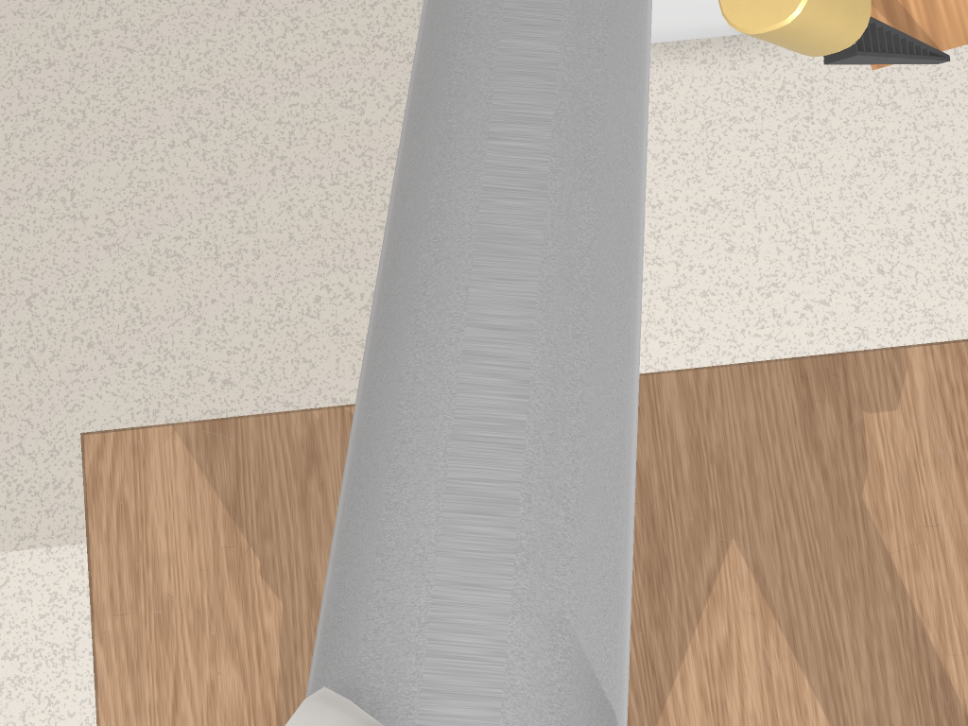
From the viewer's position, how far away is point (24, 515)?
192.1cm

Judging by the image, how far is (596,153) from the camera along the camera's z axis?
40.0 centimetres

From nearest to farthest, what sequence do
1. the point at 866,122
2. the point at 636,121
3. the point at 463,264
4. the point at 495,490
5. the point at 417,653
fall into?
the point at 417,653 → the point at 495,490 → the point at 463,264 → the point at 636,121 → the point at 866,122

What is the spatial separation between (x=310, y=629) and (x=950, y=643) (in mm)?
339

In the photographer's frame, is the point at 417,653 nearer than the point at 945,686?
Yes

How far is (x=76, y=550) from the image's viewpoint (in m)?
1.91

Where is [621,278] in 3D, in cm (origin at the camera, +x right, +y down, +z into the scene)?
(2.9, -1.8, 38.6)

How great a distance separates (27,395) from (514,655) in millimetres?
1717

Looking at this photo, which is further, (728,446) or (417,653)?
(728,446)

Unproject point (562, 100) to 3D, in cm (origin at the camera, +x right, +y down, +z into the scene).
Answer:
(1.7, -5.8, 40.6)

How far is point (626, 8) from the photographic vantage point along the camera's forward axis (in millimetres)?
444

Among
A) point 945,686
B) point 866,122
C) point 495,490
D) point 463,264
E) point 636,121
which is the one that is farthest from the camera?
point 866,122

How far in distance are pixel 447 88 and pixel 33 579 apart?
1.58 m

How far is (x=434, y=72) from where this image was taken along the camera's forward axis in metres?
0.42

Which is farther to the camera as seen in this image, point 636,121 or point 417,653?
point 636,121

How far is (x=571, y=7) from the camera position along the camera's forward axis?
428 millimetres

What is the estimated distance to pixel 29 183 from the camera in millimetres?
2018

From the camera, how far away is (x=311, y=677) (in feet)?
1.09

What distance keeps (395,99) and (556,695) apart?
1776mm

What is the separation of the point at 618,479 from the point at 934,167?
176.0 centimetres

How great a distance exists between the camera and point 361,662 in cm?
31.4

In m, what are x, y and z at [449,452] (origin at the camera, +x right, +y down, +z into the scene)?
(-0.006, 0.016, 0.338)
